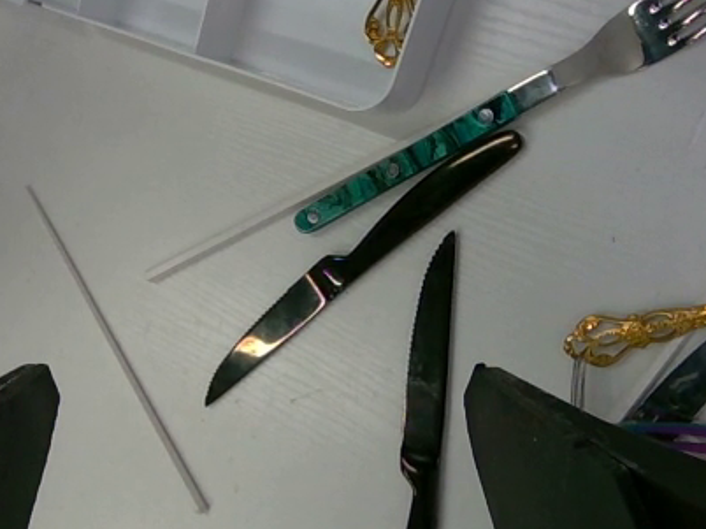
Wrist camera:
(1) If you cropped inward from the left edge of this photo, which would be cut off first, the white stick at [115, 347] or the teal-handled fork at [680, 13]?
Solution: the white stick
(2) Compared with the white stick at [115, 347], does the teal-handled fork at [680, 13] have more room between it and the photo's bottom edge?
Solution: yes
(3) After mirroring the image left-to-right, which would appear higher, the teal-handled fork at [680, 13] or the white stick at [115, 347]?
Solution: the teal-handled fork
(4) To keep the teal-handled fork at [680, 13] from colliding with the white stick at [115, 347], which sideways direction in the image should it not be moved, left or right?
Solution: left
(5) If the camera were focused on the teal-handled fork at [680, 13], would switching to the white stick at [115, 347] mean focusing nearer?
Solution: no
